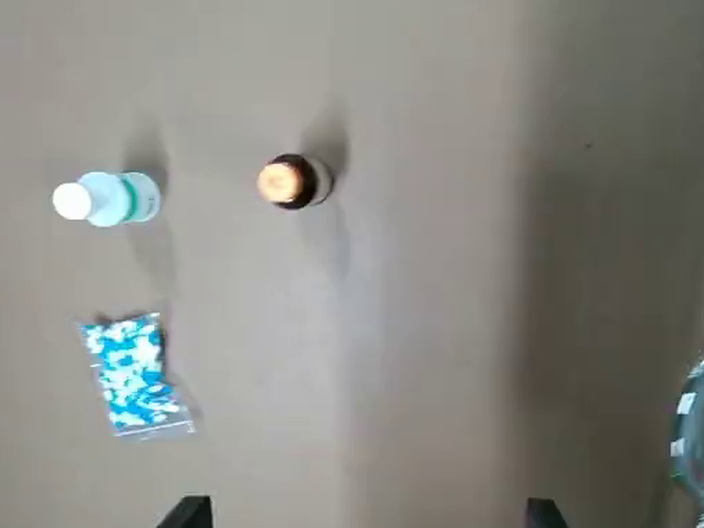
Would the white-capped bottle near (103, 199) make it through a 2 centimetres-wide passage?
no
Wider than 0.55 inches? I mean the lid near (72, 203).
yes
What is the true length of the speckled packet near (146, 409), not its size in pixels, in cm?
approx. 13.5 centimetres
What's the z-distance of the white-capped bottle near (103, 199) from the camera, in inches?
approx. 17.4 inches
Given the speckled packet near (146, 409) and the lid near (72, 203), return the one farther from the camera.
the speckled packet
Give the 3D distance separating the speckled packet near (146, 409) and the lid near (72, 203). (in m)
approx. 0.237 metres
